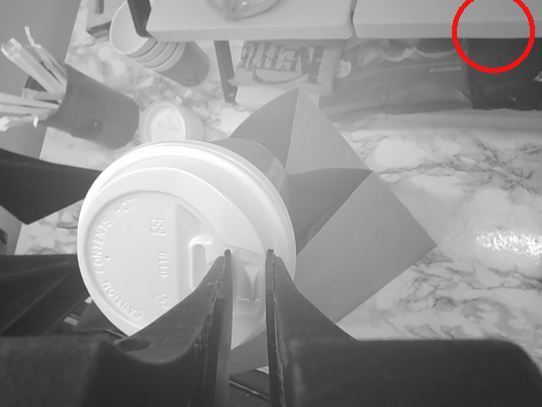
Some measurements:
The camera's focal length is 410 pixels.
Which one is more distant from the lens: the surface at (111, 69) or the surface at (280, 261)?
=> The surface at (111, 69).
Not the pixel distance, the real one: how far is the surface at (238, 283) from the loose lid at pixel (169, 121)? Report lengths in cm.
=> 54.8cm.
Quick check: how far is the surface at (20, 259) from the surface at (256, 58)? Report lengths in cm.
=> 44.4cm.
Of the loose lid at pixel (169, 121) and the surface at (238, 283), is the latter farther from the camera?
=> No.
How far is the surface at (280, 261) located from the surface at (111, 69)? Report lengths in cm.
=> 79.2cm.
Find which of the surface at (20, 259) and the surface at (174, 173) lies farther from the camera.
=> The surface at (20, 259).
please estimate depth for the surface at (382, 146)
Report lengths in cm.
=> 55.5cm.
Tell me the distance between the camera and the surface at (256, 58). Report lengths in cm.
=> 58.1cm.
